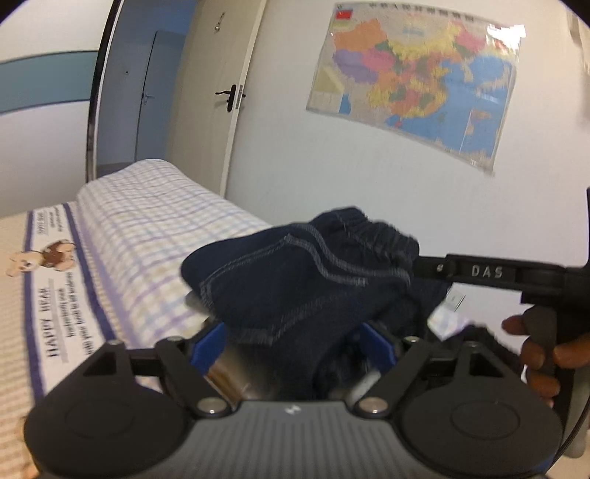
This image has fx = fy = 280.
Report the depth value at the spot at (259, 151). around 158.6cm
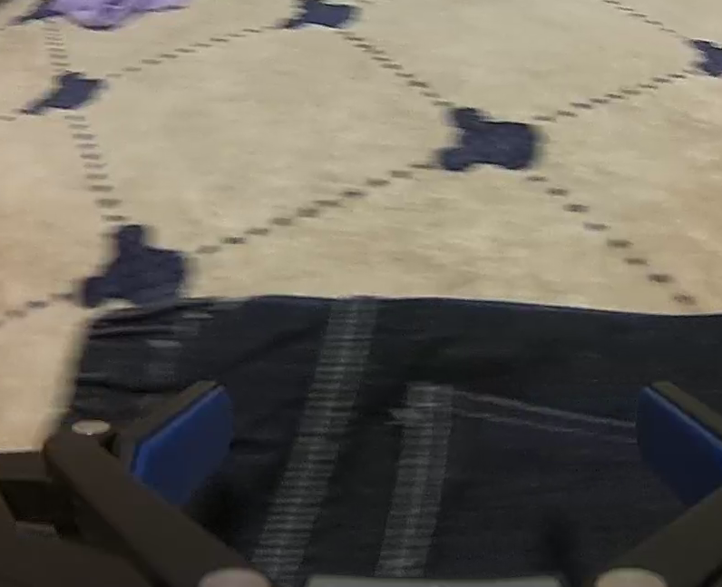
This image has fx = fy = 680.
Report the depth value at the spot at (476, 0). around 48.2cm
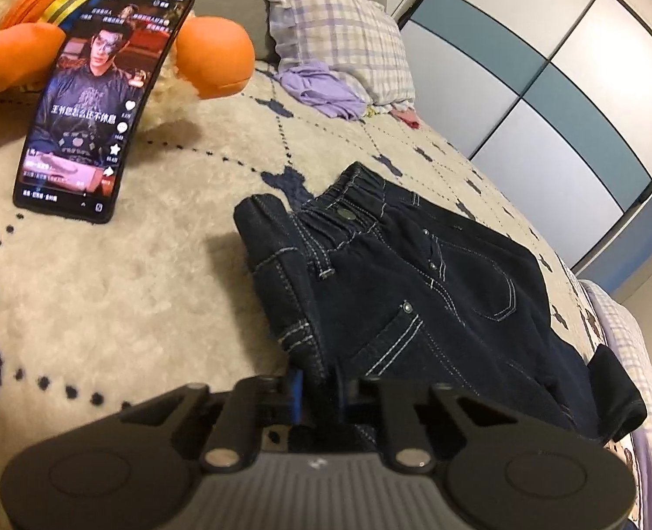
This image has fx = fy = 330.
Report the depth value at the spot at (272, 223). around 15.9cm
